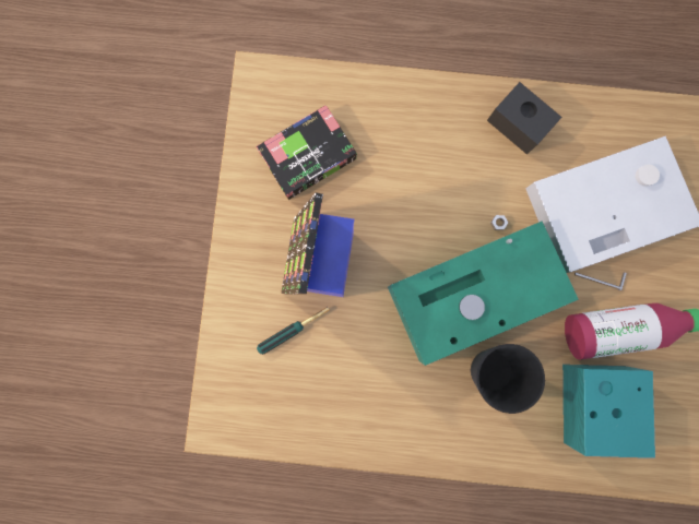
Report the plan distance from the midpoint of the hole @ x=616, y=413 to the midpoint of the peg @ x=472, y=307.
22cm
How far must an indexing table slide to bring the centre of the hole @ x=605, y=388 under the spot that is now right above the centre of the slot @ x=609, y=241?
19cm
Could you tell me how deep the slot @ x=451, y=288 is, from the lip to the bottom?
2cm
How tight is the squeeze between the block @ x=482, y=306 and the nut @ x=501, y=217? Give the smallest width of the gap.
1cm
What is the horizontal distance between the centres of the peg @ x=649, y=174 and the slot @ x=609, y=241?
10cm
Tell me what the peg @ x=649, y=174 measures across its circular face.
3cm
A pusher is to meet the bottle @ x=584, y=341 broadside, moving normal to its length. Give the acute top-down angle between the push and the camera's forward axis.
8 degrees
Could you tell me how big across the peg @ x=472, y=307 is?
3cm
